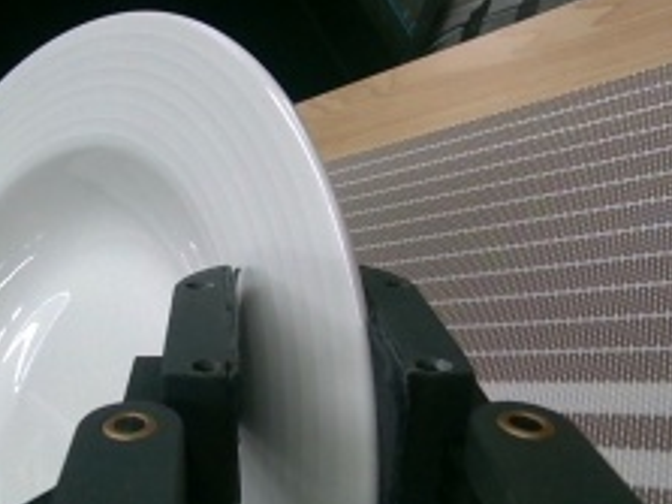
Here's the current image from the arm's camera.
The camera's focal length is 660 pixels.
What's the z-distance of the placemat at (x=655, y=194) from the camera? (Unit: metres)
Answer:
0.262 metres
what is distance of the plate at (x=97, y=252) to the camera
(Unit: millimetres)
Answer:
171 millimetres
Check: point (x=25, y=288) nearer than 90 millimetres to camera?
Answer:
No
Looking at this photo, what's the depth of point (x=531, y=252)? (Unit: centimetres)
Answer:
27.6 centimetres
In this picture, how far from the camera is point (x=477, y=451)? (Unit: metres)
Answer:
0.069 metres
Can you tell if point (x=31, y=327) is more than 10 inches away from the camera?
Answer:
No
